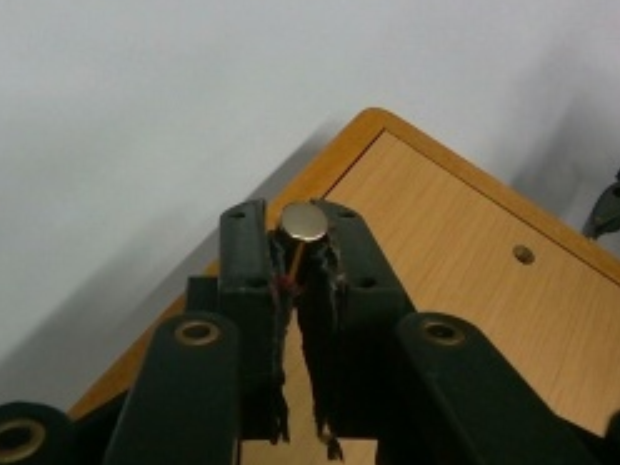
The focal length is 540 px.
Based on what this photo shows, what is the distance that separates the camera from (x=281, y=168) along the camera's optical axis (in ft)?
0.561

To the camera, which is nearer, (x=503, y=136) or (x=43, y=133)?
(x=43, y=133)

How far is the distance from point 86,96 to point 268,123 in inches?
2.30

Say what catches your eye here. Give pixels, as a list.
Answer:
- small round silver metal disc [301,223]

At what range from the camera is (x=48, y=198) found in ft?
0.436

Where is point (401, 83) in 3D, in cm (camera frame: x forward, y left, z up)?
(21.9, -3.5, 5.8)

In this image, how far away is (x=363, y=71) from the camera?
21.2cm

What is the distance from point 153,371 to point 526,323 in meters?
0.102

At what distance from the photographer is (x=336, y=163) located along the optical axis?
0.150 meters

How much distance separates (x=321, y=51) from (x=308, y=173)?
86 mm

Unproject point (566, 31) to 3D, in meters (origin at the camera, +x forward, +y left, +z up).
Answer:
(0.296, -0.129, 0.103)

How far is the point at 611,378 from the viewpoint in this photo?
0.130 meters

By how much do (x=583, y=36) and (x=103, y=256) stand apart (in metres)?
0.277

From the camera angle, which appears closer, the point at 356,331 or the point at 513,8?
the point at 356,331

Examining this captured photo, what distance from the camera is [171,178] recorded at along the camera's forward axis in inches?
5.99

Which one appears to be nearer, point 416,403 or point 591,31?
point 416,403

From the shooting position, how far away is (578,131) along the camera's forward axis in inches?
9.98

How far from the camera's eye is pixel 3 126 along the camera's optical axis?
0.137m
